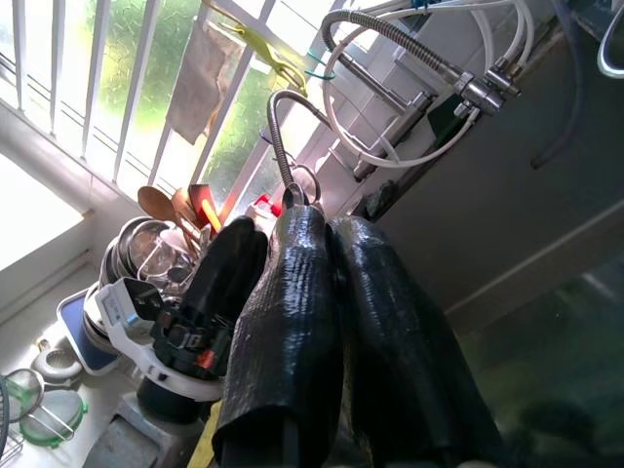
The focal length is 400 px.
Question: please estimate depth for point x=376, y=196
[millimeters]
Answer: 652 millimeters.

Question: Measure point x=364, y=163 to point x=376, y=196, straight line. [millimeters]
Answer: 61 millimeters.

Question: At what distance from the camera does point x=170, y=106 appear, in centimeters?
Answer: 82.3 centimeters.

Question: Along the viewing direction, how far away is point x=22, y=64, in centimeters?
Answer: 104.1 centimeters.

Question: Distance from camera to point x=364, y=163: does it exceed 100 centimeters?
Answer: No.

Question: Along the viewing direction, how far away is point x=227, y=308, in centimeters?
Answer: 26.0 centimeters.

